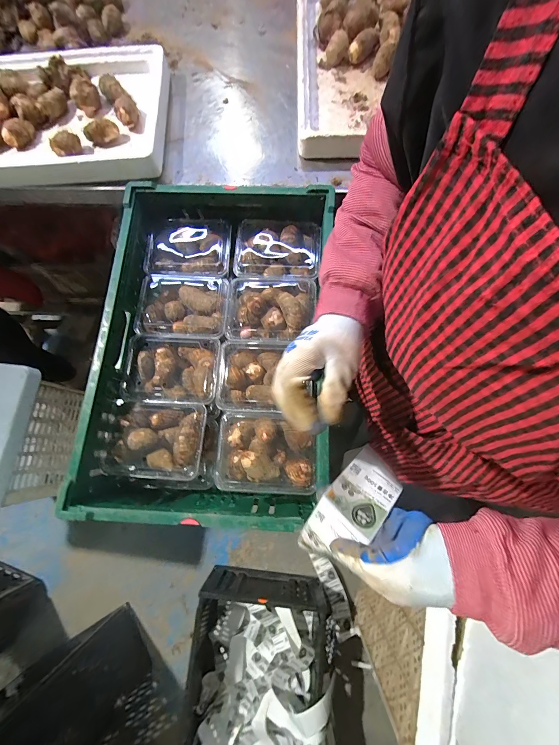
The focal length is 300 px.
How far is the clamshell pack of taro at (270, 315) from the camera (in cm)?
58.2
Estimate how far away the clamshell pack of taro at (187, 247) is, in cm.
62.2
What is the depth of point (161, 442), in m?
0.504
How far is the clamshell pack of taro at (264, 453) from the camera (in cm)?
51.6
